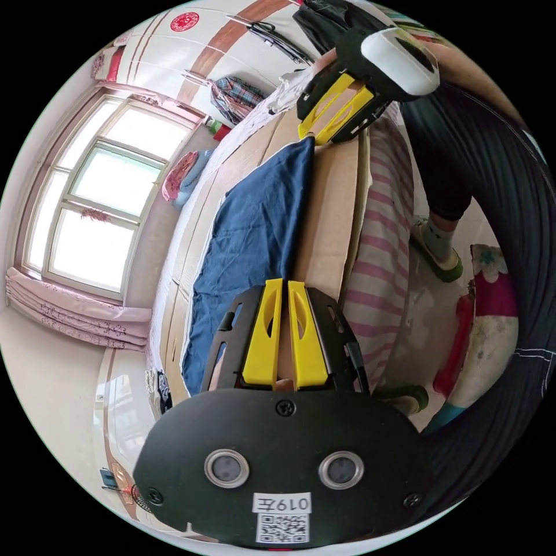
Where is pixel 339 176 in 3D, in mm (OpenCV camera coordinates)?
(106, -189, 246)

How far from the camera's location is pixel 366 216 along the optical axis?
0.815 ft

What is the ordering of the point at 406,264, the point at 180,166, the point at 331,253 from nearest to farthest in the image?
the point at 331,253
the point at 406,264
the point at 180,166

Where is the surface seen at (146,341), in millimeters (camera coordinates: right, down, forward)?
(-2547, 1122, 2361)

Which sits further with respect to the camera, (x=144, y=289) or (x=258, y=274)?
(x=144, y=289)

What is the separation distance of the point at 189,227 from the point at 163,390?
1315mm

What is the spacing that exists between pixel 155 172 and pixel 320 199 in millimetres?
4046

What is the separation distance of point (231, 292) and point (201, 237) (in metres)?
0.602

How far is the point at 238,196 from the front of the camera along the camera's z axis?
0.446 metres

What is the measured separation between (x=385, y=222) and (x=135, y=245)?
3493mm

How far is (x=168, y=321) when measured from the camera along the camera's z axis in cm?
105.3

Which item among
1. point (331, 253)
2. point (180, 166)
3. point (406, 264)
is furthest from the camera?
point (180, 166)

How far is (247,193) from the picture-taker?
0.405m

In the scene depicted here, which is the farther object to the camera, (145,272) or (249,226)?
(145,272)

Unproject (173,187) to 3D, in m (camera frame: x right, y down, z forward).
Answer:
(-1.627, -1.433, 1.912)

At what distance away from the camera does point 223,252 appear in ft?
1.475

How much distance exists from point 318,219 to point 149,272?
333.7 centimetres

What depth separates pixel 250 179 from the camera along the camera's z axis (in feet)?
1.340

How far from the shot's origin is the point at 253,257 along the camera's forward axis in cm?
33.3

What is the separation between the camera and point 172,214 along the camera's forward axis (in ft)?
8.300

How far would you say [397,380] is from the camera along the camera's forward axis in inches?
26.10

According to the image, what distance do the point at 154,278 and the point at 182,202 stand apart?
149.9 cm

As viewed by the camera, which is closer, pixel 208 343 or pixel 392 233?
pixel 392 233
